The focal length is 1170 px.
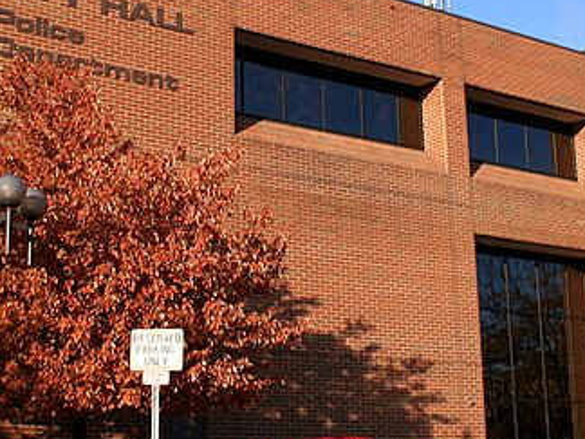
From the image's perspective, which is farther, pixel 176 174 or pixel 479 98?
pixel 479 98

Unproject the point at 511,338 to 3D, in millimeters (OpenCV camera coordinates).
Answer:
(5207, 2821, 27913)

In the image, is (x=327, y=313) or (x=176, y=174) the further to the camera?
(x=327, y=313)

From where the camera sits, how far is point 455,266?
26.2 metres

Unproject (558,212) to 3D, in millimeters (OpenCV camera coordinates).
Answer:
(6563, -184, 28875)

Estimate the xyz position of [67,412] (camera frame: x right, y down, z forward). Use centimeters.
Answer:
(-323, 277, 1693)

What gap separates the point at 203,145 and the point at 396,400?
6.60 metres

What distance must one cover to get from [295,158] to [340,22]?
12.1 ft

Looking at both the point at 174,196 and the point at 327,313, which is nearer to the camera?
the point at 174,196

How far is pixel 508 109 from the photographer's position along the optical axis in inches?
1163

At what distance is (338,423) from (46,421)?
290 inches

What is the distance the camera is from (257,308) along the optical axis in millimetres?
22320

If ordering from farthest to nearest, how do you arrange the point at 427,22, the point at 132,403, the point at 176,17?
the point at 427,22
the point at 176,17
the point at 132,403

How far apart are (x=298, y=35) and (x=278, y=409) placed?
8.08 metres

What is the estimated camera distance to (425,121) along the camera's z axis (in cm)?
2756

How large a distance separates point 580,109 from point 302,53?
8593mm

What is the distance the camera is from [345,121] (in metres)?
26.4

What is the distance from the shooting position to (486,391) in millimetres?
26917

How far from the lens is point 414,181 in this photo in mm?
26104

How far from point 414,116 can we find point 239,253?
1147cm

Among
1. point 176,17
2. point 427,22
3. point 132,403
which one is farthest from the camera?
point 427,22

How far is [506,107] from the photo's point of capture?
96.4 ft

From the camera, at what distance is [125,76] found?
22.2m
